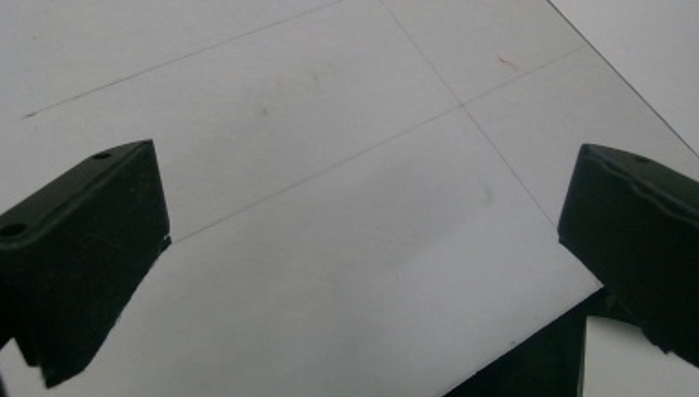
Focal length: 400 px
What is the distance between the camera and the point at (493, 98)? Measure in cm. A rough figure will do. Answer in a sentence. By my estimate, the point at (493, 98) is 22 centimeters from the camera.
Can you tell how far the point at (390, 34) is from the camera? Measure in cm. A rough figure will do. Answer in a sentence. The picture puts the point at (390, 34) at a depth of 23 centimeters.
The point at (627, 366) is how far from the camera? Measure in cm. A rough figure will do. Answer in a sentence. The camera is separated from the point at (627, 366) by 21 centimeters.
Out of the point at (281, 372) and the point at (535, 189), which one is the farther away? Answer in a sentence. As for the point at (281, 372) and the point at (535, 189), the farther away is the point at (535, 189).
